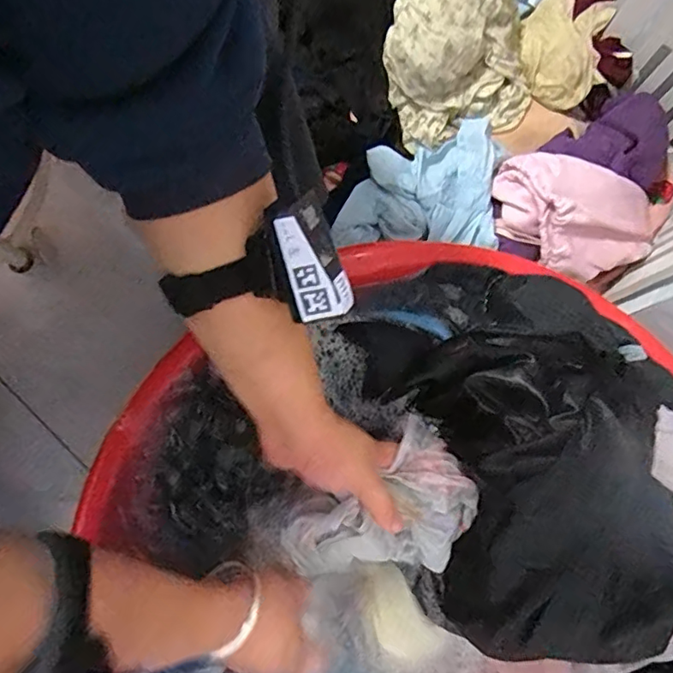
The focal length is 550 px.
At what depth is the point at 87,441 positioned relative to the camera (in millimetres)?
663

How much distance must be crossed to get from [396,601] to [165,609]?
7.72 inches

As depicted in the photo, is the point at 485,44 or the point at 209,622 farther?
the point at 485,44

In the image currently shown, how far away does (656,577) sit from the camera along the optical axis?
0.350m

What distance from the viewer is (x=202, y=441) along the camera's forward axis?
46.7 cm

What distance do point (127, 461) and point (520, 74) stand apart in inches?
22.75

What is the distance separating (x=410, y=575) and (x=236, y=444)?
179 mm

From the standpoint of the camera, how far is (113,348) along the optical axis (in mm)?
705

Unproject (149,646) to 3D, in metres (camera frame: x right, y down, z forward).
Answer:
(-0.113, 0.188, 0.331)

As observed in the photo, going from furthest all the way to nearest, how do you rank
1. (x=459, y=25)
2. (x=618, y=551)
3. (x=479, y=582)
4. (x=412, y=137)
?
(x=412, y=137), (x=459, y=25), (x=479, y=582), (x=618, y=551)

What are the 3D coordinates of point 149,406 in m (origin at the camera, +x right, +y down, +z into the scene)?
(-0.157, 0.059, 0.461)

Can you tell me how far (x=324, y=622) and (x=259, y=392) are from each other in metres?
0.223

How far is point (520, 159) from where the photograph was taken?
0.584m

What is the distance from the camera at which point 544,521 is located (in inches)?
14.70

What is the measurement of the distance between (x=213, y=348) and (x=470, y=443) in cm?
20.8

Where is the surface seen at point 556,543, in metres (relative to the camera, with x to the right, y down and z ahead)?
(0.149, 0.139, 0.369)

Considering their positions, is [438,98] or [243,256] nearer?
[243,256]

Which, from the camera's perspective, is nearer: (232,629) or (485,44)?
(232,629)

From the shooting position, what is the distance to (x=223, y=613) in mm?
367

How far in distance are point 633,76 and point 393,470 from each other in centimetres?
53.6

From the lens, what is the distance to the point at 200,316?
32.6 cm

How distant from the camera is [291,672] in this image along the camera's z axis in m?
0.418

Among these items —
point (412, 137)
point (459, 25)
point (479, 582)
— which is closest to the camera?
point (479, 582)
